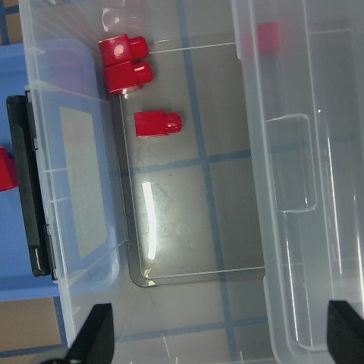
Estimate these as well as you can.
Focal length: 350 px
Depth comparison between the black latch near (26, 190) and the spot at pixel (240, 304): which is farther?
The spot at pixel (240, 304), I'd say.
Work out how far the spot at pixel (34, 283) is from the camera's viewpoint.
The spot at pixel (34, 283) sits about 48.7 centimeters away.
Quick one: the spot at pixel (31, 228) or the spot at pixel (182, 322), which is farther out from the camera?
The spot at pixel (182, 322) is the farther one.
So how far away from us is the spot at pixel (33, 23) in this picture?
The depth is 30.4 centimeters.
